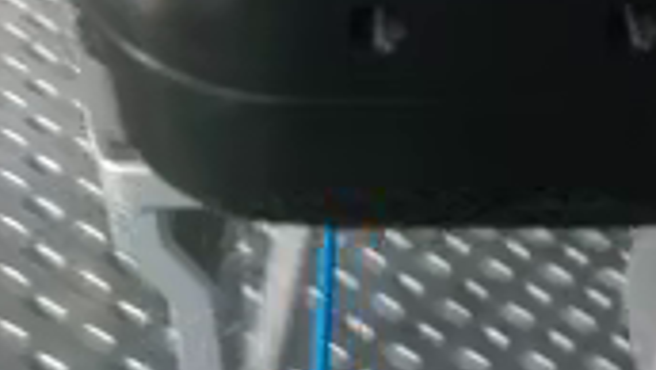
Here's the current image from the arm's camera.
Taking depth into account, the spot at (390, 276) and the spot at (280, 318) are 3.1 in apart.
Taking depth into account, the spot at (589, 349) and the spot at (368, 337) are 2.6 in apart.
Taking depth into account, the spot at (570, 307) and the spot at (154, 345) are 4.9 in apart.
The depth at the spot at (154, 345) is 11.2 in.
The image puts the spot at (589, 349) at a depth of 12.7 in.
